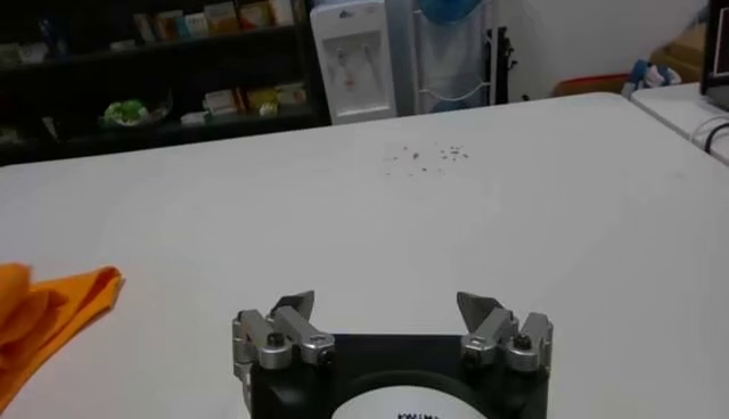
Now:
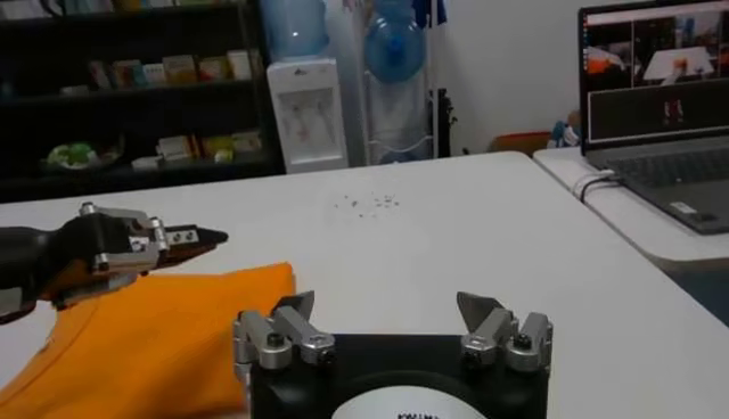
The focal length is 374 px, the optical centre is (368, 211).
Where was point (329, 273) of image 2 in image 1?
[388, 238]
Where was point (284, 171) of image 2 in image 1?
[329, 123]
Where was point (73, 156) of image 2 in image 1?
[126, 113]
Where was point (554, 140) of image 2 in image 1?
[632, 83]
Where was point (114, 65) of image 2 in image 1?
[157, 17]
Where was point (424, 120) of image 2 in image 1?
[480, 64]
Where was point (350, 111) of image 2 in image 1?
[398, 56]
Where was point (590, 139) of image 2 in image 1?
[716, 72]
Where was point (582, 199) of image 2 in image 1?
[707, 149]
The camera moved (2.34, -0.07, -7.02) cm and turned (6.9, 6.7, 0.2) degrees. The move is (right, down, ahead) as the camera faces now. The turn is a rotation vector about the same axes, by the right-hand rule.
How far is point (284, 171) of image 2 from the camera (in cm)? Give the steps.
In image 1: (329, 123)
Lens distortion: small
With the camera's turn undone = (329, 123) rotated by (-6.9, -6.7, -0.2) degrees = (285, 168)
Parallax in y = 168 − 171 = -3 px, too small to triangulate
Depth by eye ≈ 192.4 cm
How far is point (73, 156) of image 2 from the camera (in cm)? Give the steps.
In image 1: (126, 113)
Lens distortion: small
With the camera's turn undone = (126, 113) rotated by (-6.9, -6.7, -0.2) degrees = (66, 154)
Parallax in x = 66 − 73 = -7 px, too small to triangulate
Depth by eye ≈ 179.2 cm
